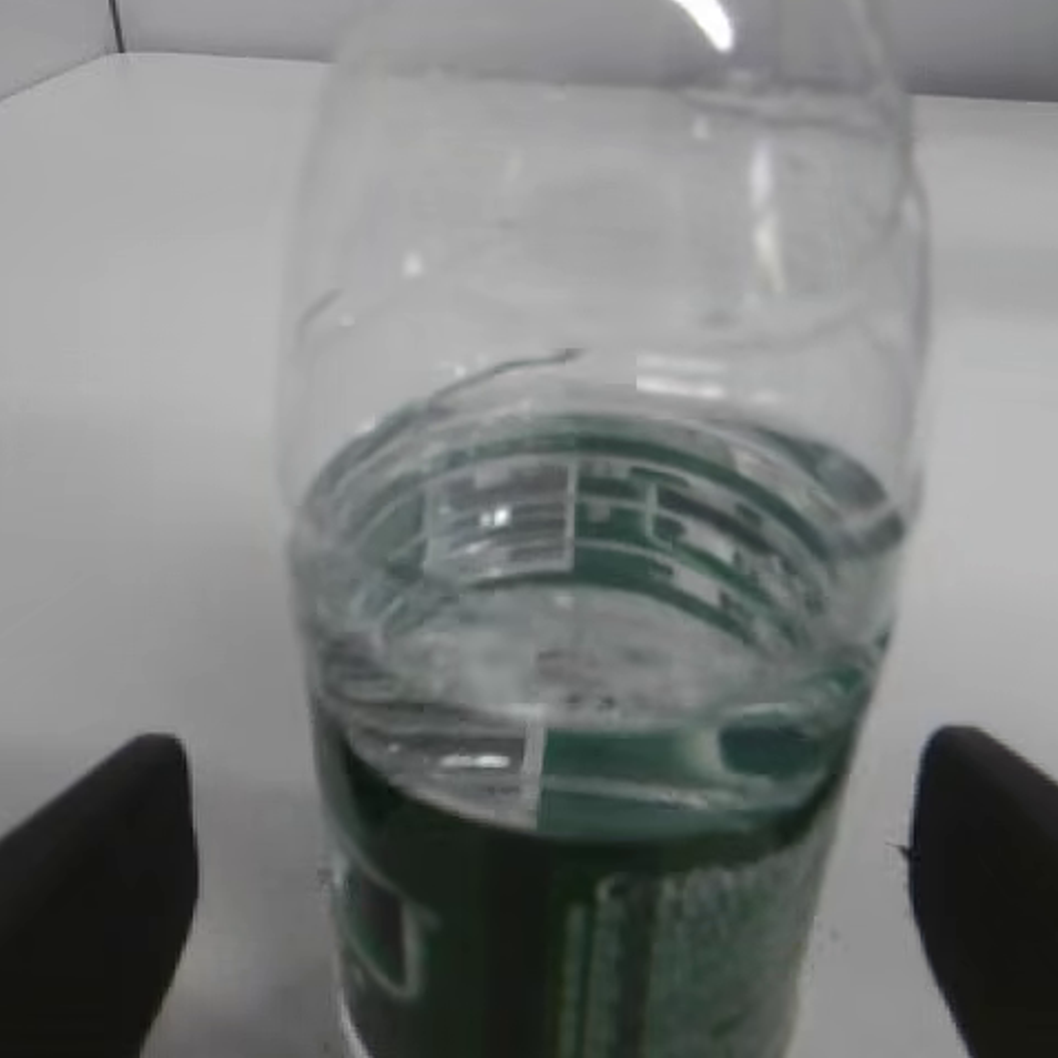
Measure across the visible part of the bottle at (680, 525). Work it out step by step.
Real size ≈ 14.7 cm
Endpoints: (291, 525), (908, 525)
Size in pixels = 908 - 291 = 617 px
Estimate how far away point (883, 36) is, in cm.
55.7
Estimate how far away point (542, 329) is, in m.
0.34
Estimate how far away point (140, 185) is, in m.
0.46
